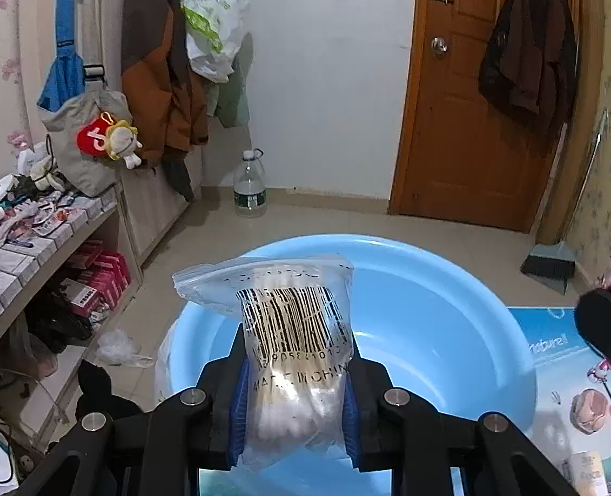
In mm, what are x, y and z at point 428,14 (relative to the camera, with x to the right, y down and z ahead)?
(545, -1017, 1115)

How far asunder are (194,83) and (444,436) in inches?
42.86

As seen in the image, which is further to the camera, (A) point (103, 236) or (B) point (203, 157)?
(B) point (203, 157)

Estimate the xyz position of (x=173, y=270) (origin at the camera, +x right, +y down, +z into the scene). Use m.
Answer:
(-0.524, 0.088, 1.242)

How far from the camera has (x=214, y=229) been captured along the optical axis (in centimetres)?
149.8

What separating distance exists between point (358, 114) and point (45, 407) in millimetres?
1644

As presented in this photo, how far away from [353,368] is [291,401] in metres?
0.020

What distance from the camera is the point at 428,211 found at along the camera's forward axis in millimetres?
1658

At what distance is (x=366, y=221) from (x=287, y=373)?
1580 millimetres

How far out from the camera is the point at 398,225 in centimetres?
161.9

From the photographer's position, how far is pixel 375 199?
1671 millimetres

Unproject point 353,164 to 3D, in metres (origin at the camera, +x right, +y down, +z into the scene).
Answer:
(0.235, -0.411, 1.586)

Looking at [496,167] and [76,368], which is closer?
[76,368]

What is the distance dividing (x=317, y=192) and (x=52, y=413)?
1492 millimetres

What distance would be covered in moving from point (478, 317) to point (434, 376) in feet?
0.234

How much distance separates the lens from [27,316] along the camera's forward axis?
683 millimetres

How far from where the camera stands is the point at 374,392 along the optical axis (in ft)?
0.260

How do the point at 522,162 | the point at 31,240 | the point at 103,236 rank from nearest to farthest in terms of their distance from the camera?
the point at 31,240
the point at 103,236
the point at 522,162

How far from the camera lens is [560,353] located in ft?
0.997

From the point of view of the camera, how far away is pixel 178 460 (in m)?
0.053

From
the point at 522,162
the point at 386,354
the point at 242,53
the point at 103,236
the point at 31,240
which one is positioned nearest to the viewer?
the point at 386,354

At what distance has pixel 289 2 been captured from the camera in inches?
45.57

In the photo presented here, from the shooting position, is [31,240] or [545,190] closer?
[31,240]
